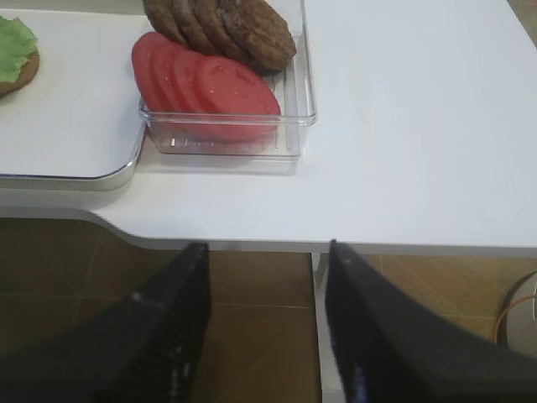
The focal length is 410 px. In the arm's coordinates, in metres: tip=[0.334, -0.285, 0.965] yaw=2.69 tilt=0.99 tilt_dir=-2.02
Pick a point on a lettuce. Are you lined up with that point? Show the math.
Lettuce: at (18, 39)
Going straight down, the gripper lands at: (270, 392)
Error right in the image: about -0.233 m
Error up in the image: about 0.290 m
Image right, in the arm's axes = (cos(yaw), sin(yaw)) = (cos(2.69), sin(2.69)) = (-0.900, 0.436)
Image up, in the arm's axes = (-sin(yaw), cos(yaw)) = (-0.436, -0.900)
Move = error right * image right + error up * image up = -0.233 * (-0.900, 0.436) + 0.290 * (-0.436, -0.900) = (0.083, -0.363) m
New position = tip + move = (0.334, -0.285) + (0.083, -0.363) = (0.417, -0.648) m
Length of the move = sqrt(0.083^2 + (-0.363)^2) = 0.372 m
Lined up (within 0.02 m)? 0.372 >= 0.02, so no
